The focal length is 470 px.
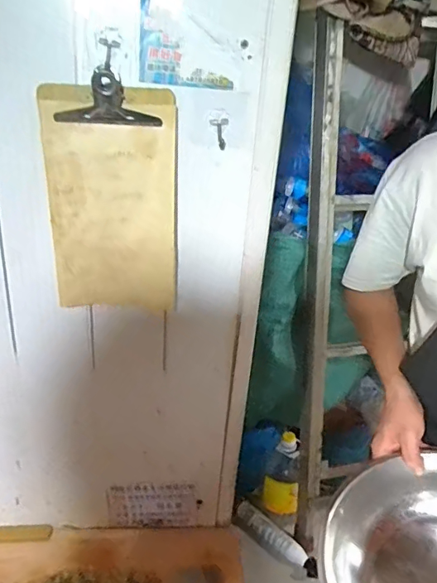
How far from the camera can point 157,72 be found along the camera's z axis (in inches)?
19.64

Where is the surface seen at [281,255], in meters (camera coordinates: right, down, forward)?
(0.170, -0.097, 1.253)

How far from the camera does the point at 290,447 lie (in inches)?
61.21

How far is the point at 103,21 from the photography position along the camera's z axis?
1.574 feet

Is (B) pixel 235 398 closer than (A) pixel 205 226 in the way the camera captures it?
No

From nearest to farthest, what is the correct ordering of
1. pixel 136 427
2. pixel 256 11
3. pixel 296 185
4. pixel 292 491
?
pixel 256 11 < pixel 136 427 < pixel 296 185 < pixel 292 491

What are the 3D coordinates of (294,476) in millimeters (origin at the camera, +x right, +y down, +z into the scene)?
(252, 615, 1553)

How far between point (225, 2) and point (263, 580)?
157.0 centimetres

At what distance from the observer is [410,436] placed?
2.173 feet

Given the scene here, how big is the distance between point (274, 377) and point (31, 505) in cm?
74.1

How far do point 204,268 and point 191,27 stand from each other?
0.889 ft

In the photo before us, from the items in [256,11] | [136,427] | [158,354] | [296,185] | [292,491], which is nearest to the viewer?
[256,11]

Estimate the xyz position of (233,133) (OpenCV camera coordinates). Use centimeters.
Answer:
(1.8, -18.1, 53.6)

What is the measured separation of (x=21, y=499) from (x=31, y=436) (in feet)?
0.390

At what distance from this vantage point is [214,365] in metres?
0.669

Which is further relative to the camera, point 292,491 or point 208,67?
point 292,491

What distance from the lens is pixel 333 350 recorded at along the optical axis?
4.423 feet

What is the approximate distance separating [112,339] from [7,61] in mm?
362

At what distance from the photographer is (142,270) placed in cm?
59.3

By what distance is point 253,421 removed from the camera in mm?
1372

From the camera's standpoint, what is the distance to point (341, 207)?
1.265 meters

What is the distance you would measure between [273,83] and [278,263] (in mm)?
765
